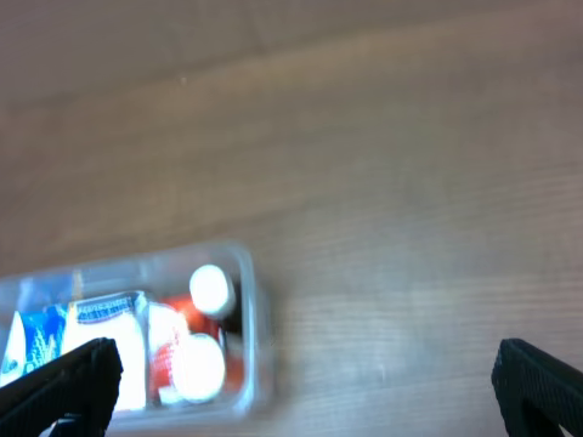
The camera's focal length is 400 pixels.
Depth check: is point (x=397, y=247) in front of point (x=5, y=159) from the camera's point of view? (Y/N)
Y
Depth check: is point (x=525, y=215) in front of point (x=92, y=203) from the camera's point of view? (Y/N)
Y
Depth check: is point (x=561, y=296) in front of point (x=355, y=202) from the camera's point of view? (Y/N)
Y
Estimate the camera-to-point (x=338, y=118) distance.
Estimated at 48.9 centimeters.
